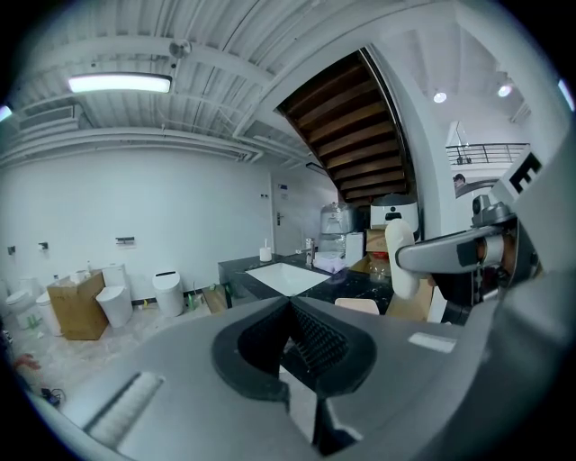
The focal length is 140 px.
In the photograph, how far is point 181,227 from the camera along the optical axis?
194.8 centimetres

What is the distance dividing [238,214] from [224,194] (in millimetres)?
489

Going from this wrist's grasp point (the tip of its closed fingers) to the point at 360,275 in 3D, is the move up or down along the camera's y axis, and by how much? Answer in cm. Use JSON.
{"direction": "down", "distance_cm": 17.3}

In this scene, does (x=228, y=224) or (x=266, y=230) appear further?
(x=266, y=230)

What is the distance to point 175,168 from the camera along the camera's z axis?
1829mm

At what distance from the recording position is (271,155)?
3.234 m

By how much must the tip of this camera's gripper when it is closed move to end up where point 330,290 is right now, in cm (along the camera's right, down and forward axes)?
(16.1, 18.4, 38.8)

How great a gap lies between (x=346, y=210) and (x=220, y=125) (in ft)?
8.401

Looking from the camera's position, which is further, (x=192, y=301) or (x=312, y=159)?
(x=312, y=159)

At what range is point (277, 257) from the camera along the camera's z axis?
1.105 m

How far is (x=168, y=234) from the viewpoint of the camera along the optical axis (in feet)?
5.916

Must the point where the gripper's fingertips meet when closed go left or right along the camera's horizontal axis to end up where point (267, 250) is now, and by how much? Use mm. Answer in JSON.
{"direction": "left", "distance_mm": 156}

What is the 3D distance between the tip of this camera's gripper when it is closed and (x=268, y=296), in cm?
42.2

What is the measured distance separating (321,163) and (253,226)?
6.137ft

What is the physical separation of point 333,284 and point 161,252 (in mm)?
2518

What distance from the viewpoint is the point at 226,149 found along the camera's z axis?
7.742 feet

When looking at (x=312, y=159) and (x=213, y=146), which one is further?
(x=312, y=159)

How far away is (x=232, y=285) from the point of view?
0.701 m

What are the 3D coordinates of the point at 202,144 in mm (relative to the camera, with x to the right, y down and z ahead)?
(-1418, -1435, 1830)

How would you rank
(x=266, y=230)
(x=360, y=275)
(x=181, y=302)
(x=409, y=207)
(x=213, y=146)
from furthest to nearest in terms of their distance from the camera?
(x=266, y=230)
(x=213, y=146)
(x=181, y=302)
(x=409, y=207)
(x=360, y=275)

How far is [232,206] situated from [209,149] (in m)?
1.210

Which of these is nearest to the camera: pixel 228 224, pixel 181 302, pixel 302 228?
pixel 181 302

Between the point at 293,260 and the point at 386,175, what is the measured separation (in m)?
2.240

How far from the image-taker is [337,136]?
1.786 m

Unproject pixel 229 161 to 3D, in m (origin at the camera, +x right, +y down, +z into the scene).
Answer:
(-1.221, -1.427, 2.517)

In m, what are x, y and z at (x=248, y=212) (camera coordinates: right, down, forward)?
(-0.838, -0.373, 2.837)

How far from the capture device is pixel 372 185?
7.261 ft
